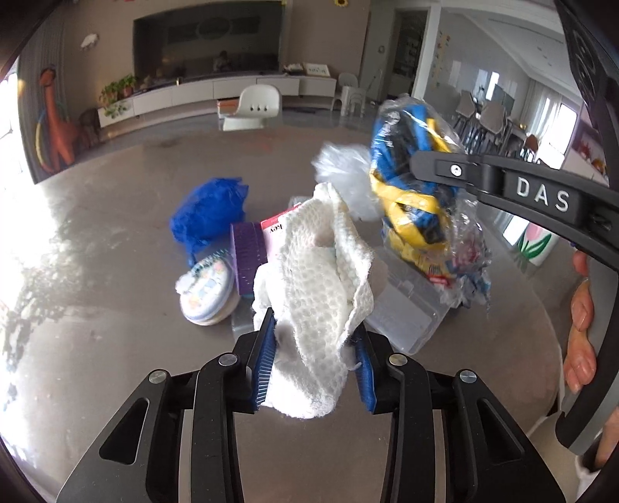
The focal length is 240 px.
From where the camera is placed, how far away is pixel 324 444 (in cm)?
13.5

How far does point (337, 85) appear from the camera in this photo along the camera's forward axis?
2.27 meters

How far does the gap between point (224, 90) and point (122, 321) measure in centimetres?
258.2

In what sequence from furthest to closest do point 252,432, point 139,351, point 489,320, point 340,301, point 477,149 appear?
point 477,149, point 489,320, point 139,351, point 252,432, point 340,301

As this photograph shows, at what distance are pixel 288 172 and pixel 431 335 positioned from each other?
0.33 meters

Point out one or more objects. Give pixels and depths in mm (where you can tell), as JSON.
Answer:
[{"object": "purple lid", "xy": [247, 259]}, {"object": "clear plastic tray", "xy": [402, 309]}, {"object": "white waffle-textured cloth", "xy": [320, 286], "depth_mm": 106}, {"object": "round patterned tin", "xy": [209, 289]}, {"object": "crumpled blue bag", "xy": [211, 211]}, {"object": "grey table", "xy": [116, 328], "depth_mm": 170}]

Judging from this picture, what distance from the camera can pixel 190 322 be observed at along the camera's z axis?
190mm

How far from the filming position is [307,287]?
0.10 metres

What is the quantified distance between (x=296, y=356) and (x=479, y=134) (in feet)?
13.77

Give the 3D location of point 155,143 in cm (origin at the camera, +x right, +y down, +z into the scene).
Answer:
(-41.6, -31.0, 48.6)

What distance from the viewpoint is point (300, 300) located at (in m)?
0.10

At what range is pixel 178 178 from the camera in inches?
14.10

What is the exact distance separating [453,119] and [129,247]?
4534 mm

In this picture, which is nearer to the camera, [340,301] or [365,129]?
[340,301]

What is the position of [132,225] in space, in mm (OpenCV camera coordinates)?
(-254, -48, 270)

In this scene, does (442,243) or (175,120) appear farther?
(175,120)

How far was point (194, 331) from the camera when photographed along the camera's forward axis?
0.18 m

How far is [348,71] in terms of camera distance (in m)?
2.26
